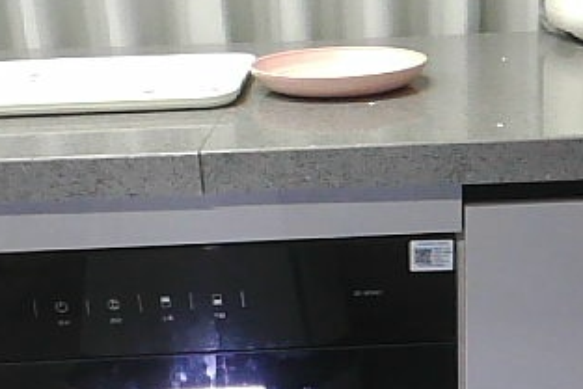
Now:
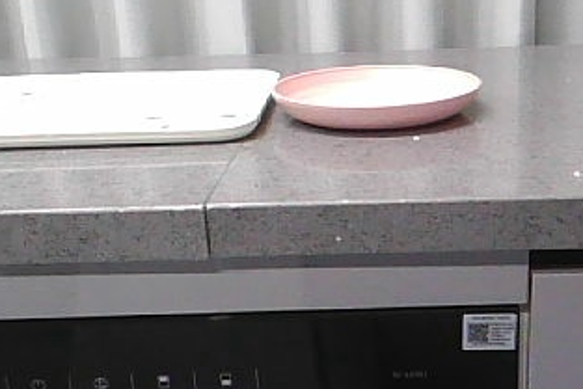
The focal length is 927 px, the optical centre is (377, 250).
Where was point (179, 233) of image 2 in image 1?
[179, 174]
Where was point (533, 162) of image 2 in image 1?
[468, 120]
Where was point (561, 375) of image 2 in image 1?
[490, 290]
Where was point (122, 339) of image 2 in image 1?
[131, 266]
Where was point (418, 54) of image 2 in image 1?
[376, 41]
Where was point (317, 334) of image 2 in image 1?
[291, 259]
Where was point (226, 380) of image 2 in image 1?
[217, 300]
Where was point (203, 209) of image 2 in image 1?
[198, 154]
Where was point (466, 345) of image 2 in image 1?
[413, 267]
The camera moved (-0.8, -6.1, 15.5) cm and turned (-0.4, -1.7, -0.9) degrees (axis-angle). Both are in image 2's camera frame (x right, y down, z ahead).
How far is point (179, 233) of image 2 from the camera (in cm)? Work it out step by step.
Same point in image 1: (179, 174)
Lens distortion: small
Without the rotation = (179, 174) rotated by (0.4, 1.7, 0.9) degrees = (209, 165)
Shift in y = 165 − 233 = -68 px
Pixels from centre = 165 − 250 = -85 px
Depth = (focal length × move down − pixels from centre × move ahead) / shift = (927 × (-6.1) − (-85) × 15.5) / (-68) = (-5654.7 − (-1317.5)) / (-68) = -4337.2 / (-68) = 63.8 cm
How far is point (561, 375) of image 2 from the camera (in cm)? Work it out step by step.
Same point in image 1: (490, 290)
Lens distortion: small
Without the rotation = (490, 290) rotated by (0.4, 1.7, 0.9) degrees = (517, 286)
Shift in y = 286 − 375 = -89 px
Pixels from centre = 286 − 250 = 36 px
Depth = (focal length × move down − pixels from centre × move ahead) / shift = (927 × (-6.1) − 36 × 15.5) / (-89) = (-5654.7 − 558) / (-89) = -6212.7 / (-89) = 69.8 cm
